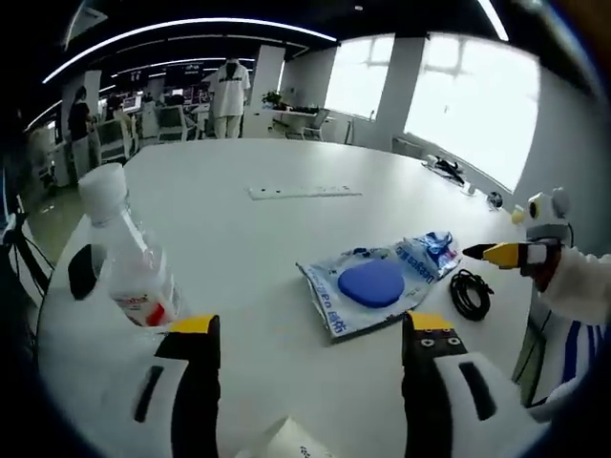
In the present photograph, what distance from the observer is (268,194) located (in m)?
0.435

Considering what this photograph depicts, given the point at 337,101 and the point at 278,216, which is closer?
the point at 278,216

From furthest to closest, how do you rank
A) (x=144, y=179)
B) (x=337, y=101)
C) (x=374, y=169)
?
(x=337, y=101) → (x=374, y=169) → (x=144, y=179)

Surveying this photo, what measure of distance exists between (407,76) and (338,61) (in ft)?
6.947

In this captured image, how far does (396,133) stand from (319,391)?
10.487 feet

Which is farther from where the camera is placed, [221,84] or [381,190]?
[221,84]

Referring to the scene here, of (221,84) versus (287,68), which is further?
(287,68)

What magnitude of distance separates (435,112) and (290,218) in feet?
9.129

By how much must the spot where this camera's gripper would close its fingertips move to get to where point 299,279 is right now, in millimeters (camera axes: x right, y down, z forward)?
(-13, 18, 138)

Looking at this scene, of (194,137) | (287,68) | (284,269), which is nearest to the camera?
(284,269)

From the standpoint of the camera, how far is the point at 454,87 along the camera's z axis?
1.594 meters

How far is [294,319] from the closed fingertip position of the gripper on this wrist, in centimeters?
10.4

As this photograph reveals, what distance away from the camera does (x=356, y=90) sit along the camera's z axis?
3.196m

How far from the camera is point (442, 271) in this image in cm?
31.3

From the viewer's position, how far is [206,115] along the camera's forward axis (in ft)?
7.531

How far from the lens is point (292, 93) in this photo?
5.225m

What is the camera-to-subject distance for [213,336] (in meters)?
0.080

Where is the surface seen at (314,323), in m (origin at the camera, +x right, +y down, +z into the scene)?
(0.004, 0.110, 0.211)

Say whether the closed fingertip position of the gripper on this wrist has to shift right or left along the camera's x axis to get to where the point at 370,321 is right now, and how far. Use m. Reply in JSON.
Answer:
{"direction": "right", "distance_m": 0.073}

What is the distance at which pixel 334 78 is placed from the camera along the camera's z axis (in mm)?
3624

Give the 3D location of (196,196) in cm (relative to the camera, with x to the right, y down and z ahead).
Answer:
(-24.7, -6.7, 37.9)

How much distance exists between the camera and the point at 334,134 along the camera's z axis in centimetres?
362.7

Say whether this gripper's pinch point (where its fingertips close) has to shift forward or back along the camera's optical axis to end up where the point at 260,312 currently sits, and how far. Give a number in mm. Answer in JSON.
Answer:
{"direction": "forward", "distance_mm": 85}

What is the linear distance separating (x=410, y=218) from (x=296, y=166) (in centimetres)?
37.8

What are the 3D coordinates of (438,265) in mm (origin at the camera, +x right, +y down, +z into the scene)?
(244, 74, 325)

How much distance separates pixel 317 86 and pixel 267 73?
1.434m

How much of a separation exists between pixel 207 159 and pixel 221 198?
0.278 meters
